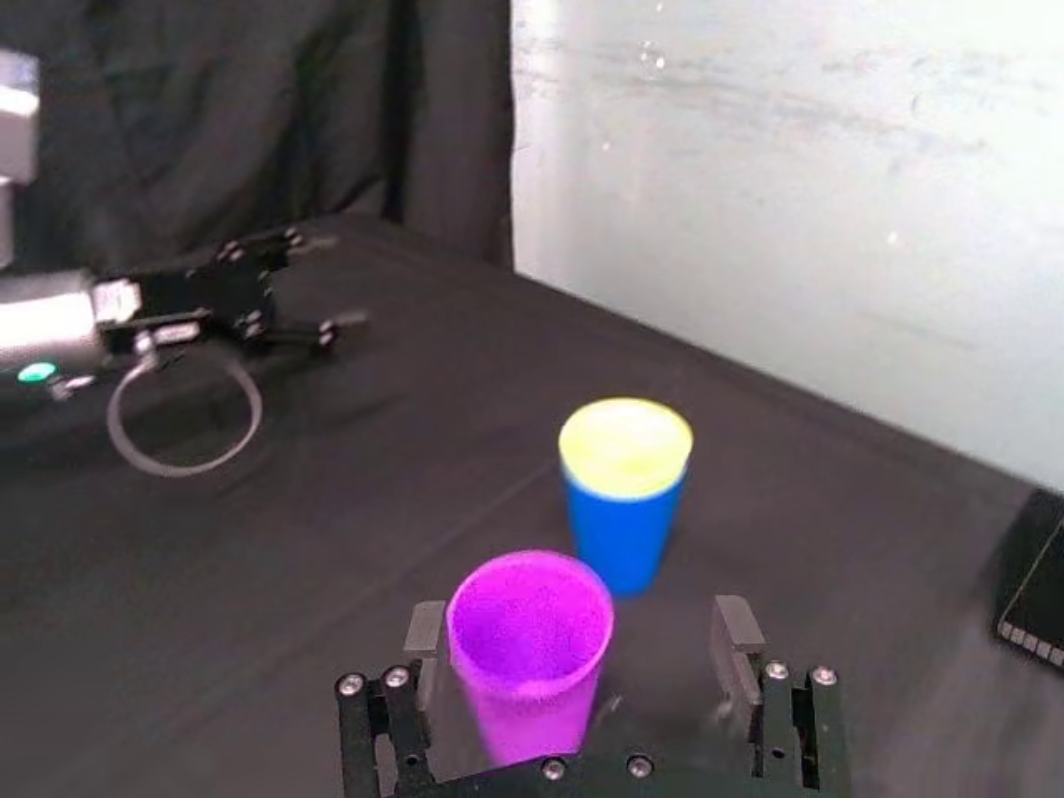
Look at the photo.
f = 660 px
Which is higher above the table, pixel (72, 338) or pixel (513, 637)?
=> Pixel (72, 338) is higher.
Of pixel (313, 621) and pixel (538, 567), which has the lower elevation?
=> It's pixel (313, 621).
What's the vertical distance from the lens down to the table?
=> It's 29.4 cm up.
